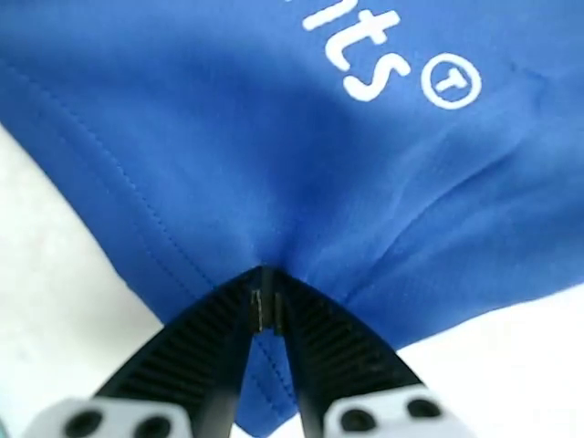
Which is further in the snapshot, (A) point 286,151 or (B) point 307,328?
(A) point 286,151

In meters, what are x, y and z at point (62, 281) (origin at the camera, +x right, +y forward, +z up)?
(-0.069, 0.124, -0.019)

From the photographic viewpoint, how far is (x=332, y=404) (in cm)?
7.9

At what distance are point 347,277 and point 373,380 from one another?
47mm

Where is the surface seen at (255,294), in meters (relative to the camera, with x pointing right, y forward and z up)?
(-0.010, 0.117, -0.021)

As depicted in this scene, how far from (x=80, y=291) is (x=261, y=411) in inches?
2.66

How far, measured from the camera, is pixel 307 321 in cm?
10.4

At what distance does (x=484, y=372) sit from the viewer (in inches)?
5.03

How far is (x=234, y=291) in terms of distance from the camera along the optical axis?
4.53 inches

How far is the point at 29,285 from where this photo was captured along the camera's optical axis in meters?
0.125

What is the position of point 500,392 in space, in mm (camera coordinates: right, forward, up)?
(65, 129, -54)

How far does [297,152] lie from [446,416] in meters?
0.081

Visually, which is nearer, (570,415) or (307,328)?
(307,328)

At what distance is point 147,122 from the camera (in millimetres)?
121

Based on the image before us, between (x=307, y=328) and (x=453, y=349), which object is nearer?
(x=307, y=328)

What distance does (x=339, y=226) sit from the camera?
12.7 cm

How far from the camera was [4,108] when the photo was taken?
112 mm

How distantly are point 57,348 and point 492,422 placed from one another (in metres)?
0.140

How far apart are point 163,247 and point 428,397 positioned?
0.277ft

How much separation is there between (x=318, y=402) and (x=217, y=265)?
2.36 inches

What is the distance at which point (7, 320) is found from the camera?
0.419 feet
